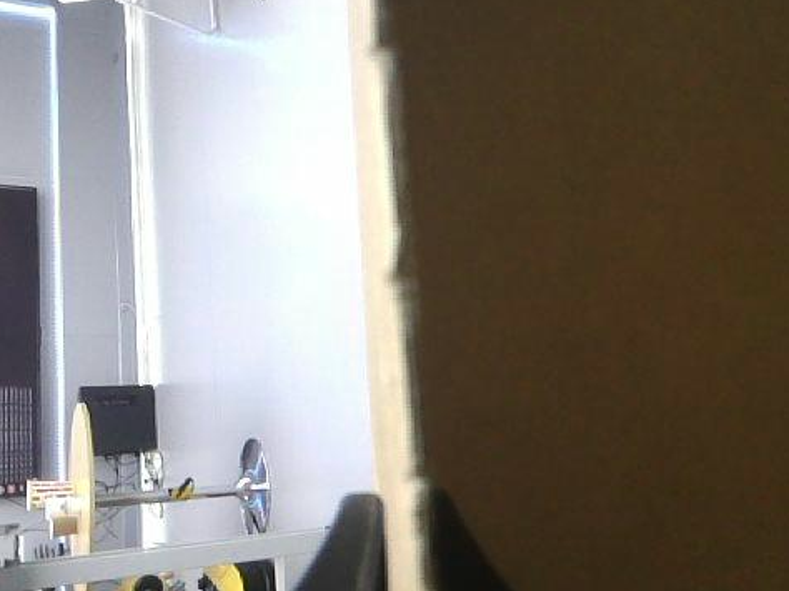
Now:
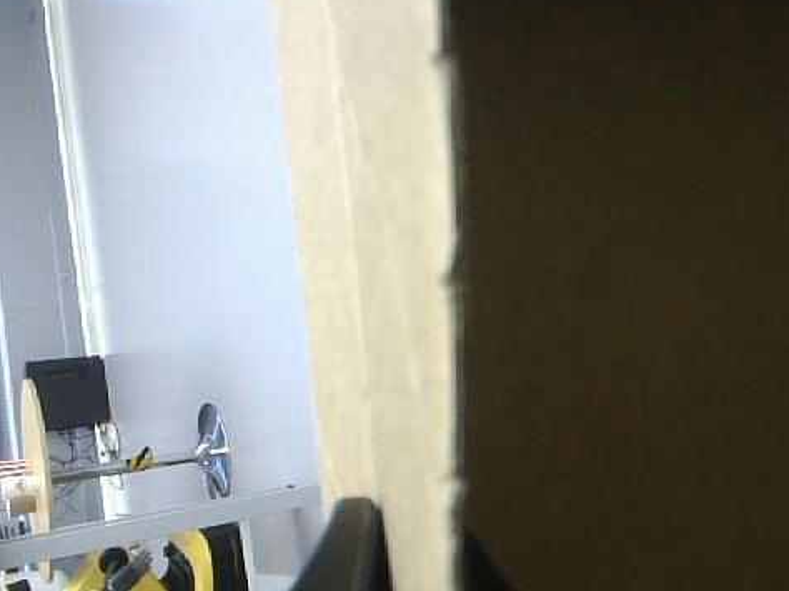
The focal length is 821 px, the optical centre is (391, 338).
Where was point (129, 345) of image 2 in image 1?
[181, 377]
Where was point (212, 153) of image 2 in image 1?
[276, 195]
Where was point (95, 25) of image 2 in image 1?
[174, 68]
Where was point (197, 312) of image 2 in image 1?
[249, 348]
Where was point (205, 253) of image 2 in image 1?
[262, 291]
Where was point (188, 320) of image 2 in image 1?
[240, 355]
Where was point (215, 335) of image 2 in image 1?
[265, 372]
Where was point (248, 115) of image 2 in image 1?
[314, 160]
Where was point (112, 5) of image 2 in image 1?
[191, 50]
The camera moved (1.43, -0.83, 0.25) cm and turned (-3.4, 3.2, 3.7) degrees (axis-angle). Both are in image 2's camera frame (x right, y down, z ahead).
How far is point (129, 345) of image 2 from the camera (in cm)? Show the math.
In image 1: (181, 377)
Lens distortion: small
With the camera's turn undone = (181, 377) rotated by (3.4, -3.2, -3.7) degrees = (133, 344)
Shift in x = 133 - 129 = 4 px, too small to triangulate
Depth by eye ≈ 350.1 cm
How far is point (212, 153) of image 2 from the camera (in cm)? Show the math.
In image 1: (276, 195)
Lens distortion: small
With the camera's turn undone = (276, 195) rotated by (3.4, -3.2, -3.7) degrees = (216, 152)
Shift in x = 216 - 212 = 4 px, too small to triangulate
Depth by eye ≈ 267.2 cm
